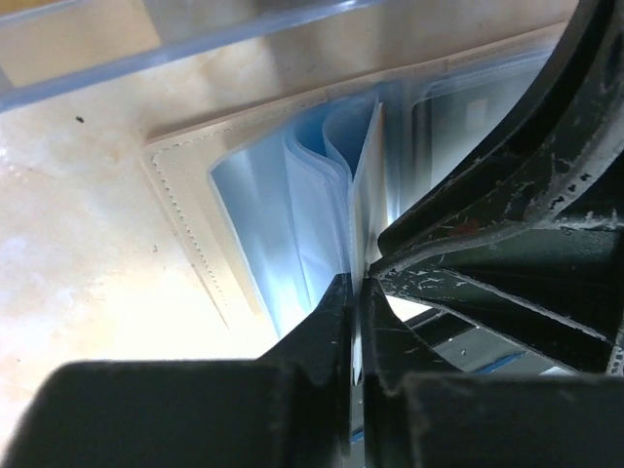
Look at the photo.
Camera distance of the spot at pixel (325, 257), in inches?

5.8

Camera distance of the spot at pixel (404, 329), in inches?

3.7

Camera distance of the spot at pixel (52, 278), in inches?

5.8

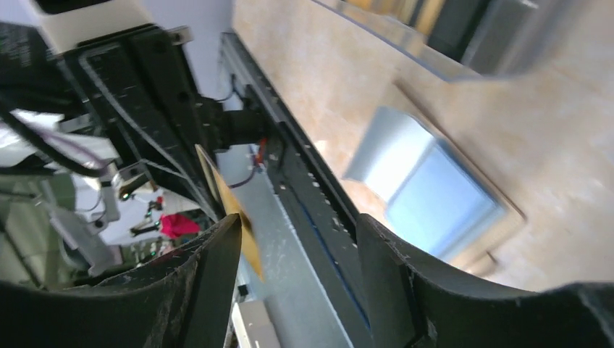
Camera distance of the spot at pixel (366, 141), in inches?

11.5

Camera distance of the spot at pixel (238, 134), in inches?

21.7

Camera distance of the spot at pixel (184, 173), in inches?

7.6

